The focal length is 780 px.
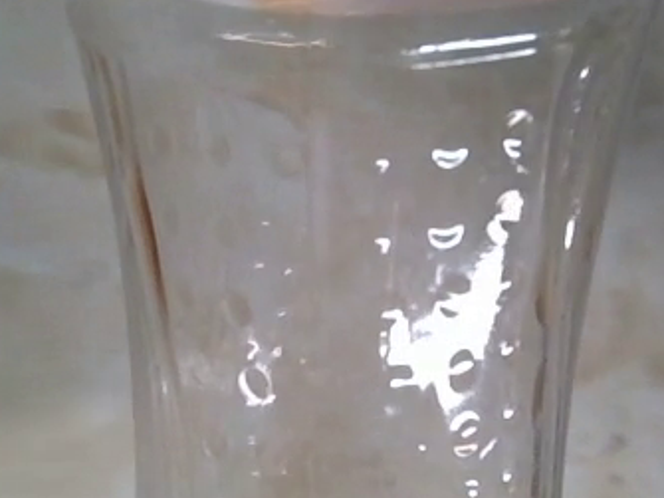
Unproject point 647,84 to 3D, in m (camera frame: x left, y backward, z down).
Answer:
(-0.163, -0.408, -0.084)

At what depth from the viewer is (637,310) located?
14.45 inches

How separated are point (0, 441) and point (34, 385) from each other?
16mm

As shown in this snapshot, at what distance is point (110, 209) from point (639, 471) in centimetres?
26.4

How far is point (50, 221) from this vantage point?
207 mm

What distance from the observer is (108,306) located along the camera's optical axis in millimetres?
212

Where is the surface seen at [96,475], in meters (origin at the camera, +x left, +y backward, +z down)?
(0.062, -0.201, 0.059)

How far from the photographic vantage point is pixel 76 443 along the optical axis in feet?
0.654

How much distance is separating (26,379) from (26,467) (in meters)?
0.022

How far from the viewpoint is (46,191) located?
208 mm

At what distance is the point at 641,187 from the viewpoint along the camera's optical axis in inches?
15.25

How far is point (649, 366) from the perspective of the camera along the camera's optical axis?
365mm

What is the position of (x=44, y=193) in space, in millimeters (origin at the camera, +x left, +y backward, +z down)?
(76, -208, -14)

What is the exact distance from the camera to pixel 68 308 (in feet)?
0.674

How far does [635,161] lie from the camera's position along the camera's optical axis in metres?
0.387
